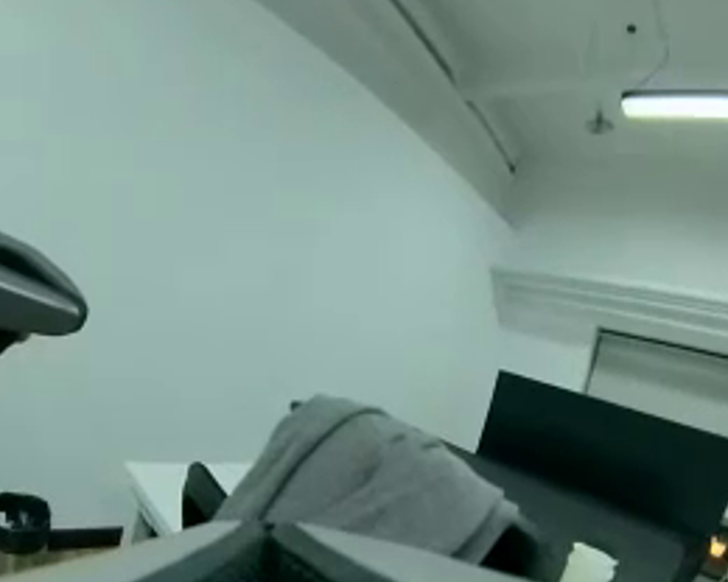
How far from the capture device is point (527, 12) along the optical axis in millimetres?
2750

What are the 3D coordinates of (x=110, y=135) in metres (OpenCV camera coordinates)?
(-0.940, -0.611, 1.370)

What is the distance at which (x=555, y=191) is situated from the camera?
4185mm

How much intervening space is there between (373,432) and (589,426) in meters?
0.934

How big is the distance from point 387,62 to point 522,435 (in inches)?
100.26

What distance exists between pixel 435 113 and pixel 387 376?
2038 millimetres

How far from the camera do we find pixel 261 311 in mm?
2025

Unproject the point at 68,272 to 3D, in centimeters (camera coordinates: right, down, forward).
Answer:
(-107.7, -7.6, 131.1)

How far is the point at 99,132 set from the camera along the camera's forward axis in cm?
133.5

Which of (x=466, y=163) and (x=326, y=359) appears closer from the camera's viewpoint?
(x=326, y=359)

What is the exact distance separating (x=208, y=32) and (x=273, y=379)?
5.639 feet

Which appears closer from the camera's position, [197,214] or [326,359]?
[197,214]

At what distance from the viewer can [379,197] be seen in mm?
2633

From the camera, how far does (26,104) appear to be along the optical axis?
1.111 metres

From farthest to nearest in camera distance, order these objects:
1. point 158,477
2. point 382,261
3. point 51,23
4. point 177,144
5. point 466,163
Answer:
1. point 466,163
2. point 382,261
3. point 177,144
4. point 51,23
5. point 158,477

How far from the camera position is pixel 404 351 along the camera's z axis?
301.0 cm

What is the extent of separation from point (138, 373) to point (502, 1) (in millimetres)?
3314

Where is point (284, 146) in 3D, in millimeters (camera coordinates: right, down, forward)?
(-380, -725, 2029)

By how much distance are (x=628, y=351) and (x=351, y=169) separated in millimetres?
3167

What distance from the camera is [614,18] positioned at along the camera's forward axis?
2.527m

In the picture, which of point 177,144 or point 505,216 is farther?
point 505,216

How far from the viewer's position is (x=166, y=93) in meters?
1.526

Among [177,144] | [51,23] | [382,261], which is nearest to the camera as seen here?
[51,23]
